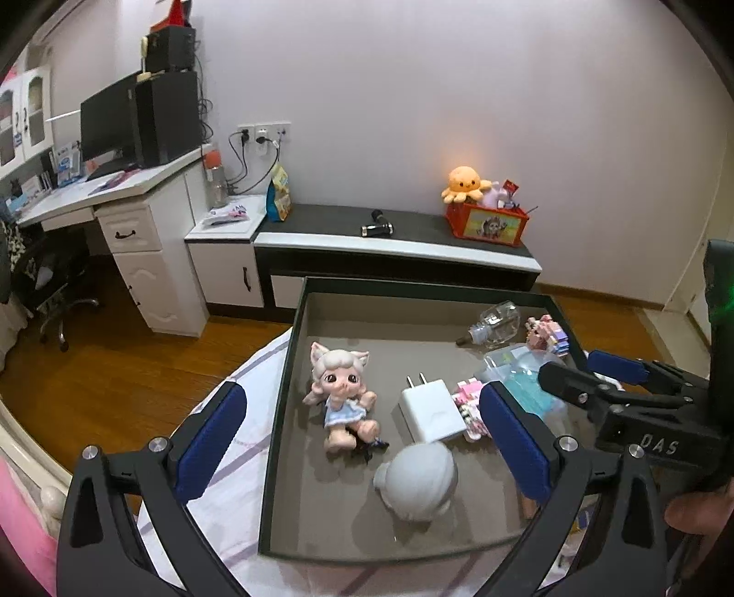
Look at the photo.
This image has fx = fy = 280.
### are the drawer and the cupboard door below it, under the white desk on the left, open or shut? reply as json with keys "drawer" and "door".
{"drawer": "shut", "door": "shut"}

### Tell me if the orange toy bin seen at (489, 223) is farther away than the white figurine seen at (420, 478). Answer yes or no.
yes

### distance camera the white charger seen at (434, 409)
21.1 cm

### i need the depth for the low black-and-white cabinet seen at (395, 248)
102.3 cm

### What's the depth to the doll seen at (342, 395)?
19.2 cm

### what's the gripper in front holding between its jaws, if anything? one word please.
nothing

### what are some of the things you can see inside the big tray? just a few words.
doll, white charger, grey round thing, glass bottle, pink figures

